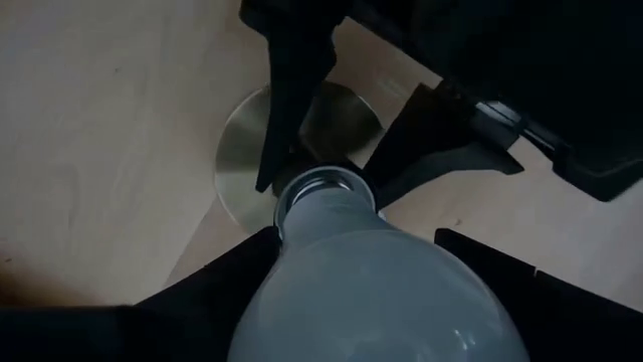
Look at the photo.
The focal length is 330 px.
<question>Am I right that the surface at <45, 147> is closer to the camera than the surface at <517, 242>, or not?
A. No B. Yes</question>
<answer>B.</answer>
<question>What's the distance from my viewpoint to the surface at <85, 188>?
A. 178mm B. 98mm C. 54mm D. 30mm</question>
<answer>A.</answer>
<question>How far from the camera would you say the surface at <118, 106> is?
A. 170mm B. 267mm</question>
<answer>A.</answer>
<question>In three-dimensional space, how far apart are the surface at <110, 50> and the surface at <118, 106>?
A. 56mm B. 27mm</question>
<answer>B.</answer>
